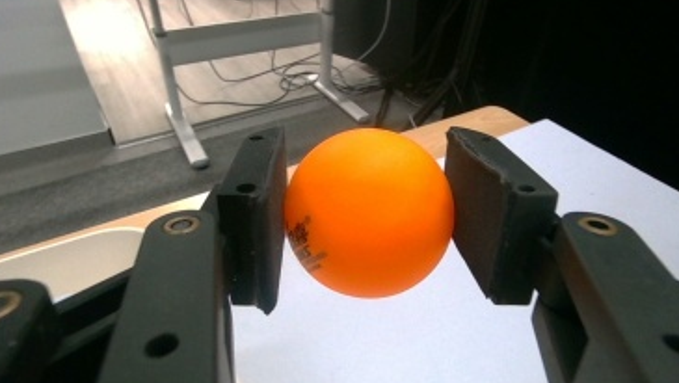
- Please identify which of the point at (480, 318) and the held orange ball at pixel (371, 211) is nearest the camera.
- The held orange ball at pixel (371, 211).
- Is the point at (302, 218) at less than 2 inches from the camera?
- No.
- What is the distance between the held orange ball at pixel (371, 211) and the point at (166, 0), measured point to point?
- 145.1 inches.
